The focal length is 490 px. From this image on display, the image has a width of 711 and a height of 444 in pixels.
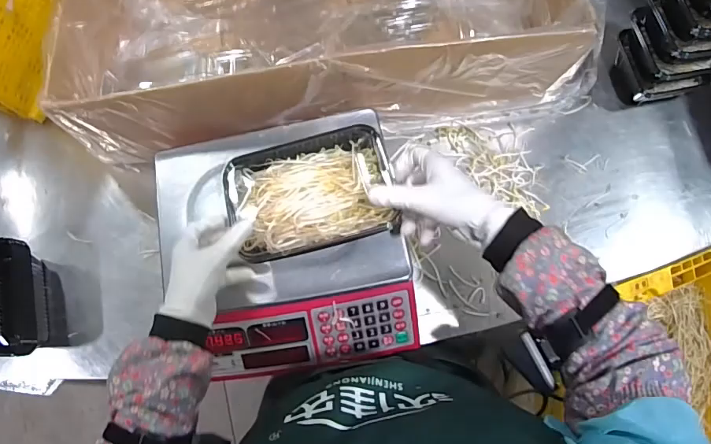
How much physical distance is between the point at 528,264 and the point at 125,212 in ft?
1.886

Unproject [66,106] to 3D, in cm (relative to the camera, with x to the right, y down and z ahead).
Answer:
(-36.7, -14.2, 52.7)

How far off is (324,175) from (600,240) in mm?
447

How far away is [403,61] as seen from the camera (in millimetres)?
533

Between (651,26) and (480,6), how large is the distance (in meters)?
0.299

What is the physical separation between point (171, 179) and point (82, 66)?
24.2 cm

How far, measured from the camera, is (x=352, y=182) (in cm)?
51.6

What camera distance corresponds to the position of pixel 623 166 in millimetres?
690

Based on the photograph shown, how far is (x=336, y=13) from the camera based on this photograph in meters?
0.727

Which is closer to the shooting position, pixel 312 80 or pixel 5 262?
pixel 312 80

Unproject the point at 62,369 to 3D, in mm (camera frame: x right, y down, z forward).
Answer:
(-854, 488, 1233)

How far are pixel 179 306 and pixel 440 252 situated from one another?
371mm

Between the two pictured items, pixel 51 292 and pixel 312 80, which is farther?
pixel 51 292

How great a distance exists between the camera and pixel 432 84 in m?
0.596

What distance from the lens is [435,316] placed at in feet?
2.140

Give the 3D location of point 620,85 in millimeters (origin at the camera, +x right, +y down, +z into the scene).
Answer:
(465, -206, 717)

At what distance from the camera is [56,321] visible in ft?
2.144

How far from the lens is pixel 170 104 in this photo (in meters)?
0.548

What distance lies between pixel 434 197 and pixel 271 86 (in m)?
0.226

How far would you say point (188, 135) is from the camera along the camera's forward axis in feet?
2.000
